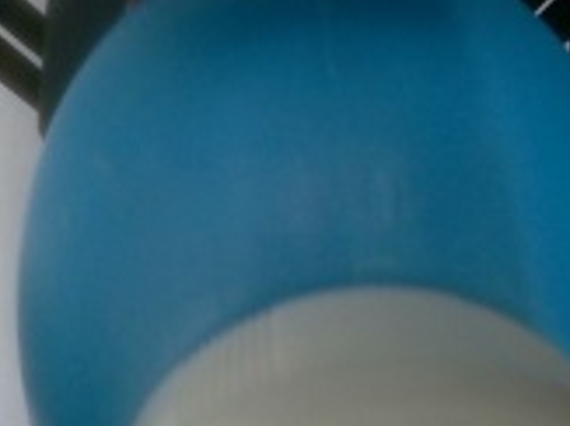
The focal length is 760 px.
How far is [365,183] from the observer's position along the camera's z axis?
0.267 feet

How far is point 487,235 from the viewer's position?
0.083 m

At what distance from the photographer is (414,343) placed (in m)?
0.070

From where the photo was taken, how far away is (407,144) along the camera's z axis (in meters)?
0.084

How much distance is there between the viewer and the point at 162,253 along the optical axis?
0.266 ft

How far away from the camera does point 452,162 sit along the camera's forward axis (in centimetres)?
8.4

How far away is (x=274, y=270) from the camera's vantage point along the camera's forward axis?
67mm

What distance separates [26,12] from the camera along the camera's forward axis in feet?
0.371

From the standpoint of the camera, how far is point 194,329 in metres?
0.078
